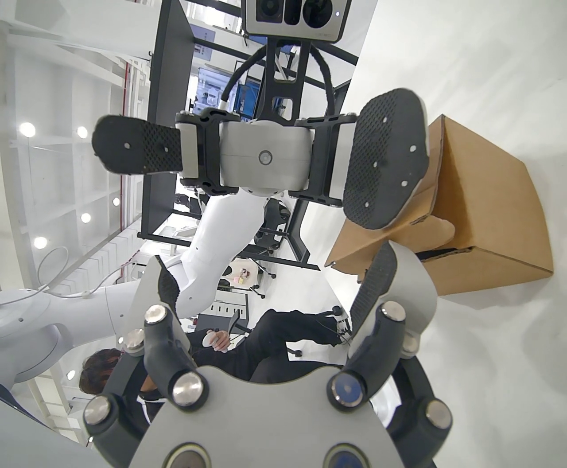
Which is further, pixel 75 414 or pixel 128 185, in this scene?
pixel 128 185

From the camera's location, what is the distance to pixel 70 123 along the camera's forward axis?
3.043 meters

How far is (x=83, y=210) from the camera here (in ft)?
12.082

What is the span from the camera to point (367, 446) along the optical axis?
0.046 m

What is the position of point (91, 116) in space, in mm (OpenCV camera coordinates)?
(-3122, -1959, 3361)

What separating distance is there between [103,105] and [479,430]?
5.264 m

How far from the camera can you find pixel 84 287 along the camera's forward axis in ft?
11.665

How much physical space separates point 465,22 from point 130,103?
4982 millimetres

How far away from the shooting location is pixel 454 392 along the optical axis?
14.7 cm

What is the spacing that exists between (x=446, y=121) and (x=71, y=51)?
4597mm

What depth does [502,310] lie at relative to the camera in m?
0.131

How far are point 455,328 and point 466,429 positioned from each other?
0.068 metres

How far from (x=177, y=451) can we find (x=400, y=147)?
0.390ft

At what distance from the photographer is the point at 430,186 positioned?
9.1 centimetres

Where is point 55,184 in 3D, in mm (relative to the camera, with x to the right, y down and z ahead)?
(-3394, -745, 3071)

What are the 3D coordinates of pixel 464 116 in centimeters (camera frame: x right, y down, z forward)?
(17.1, -10.7, 18.1)

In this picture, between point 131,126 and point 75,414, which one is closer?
point 131,126

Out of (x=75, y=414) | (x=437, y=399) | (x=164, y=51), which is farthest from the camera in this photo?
(x=75, y=414)

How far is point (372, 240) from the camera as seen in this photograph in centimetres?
11.0

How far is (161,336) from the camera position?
0.228ft

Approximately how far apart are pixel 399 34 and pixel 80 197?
4874 millimetres

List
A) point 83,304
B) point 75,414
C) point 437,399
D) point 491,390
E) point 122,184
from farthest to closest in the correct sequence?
point 122,184 > point 75,414 > point 83,304 > point 491,390 > point 437,399

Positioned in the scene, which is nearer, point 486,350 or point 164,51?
point 486,350
